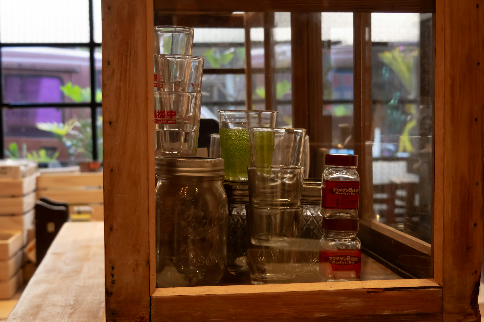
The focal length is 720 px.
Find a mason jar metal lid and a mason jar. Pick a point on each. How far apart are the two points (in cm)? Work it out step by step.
Mason jar metal lid: pixel (189, 166), depth: about 94.6 cm
Mason jar: pixel (190, 221), depth: about 95.0 cm
Difference in the image plane: about 7.4 cm
Depth difference = 95.0 - 94.6 = 0.4 cm
Straight-line distance = sqrt(difference in the image plane^2 + depth difference^2) = sqrt(7.4^2 + 0.4^2) = 7.4 cm
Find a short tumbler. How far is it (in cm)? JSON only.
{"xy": [240, 138], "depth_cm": 102.9}
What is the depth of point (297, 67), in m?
1.26
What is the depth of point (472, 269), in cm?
95.1
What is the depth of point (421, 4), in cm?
97.6
